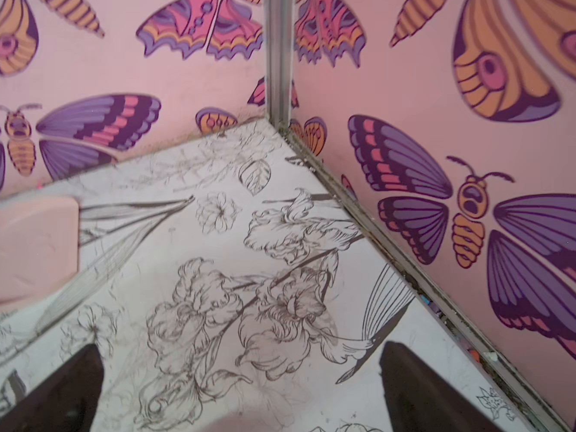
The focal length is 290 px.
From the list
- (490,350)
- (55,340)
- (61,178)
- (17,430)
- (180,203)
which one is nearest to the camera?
(17,430)

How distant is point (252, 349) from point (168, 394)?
0.075 meters

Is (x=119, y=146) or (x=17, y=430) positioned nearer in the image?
(x=17, y=430)

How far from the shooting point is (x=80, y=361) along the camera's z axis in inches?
3.11

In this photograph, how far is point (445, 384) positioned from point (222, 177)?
13.80 inches

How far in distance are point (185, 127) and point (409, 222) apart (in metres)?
0.357

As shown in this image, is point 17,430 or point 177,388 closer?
point 17,430

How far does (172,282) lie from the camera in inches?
11.48

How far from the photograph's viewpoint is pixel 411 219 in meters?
0.346

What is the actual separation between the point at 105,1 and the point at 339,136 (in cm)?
34.0

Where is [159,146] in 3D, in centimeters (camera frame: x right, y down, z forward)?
(-21.9, -11.1, 45.9)

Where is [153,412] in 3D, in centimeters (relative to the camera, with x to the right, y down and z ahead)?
(-10.6, 14.3, 22.3)

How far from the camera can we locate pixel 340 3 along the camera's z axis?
1.068 feet

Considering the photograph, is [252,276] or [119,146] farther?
[119,146]

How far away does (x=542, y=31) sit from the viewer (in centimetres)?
19.7

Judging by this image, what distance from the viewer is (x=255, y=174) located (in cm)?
40.2

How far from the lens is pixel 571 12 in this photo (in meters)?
0.184

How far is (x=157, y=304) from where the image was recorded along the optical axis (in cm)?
27.6

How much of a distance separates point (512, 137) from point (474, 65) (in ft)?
0.184

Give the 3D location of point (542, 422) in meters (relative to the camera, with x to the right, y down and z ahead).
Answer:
(0.199, 0.153, 0.280)

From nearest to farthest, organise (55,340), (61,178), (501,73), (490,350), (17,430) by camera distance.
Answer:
(17,430)
(501,73)
(55,340)
(490,350)
(61,178)

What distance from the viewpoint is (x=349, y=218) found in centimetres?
36.0

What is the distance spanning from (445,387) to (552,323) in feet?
0.782
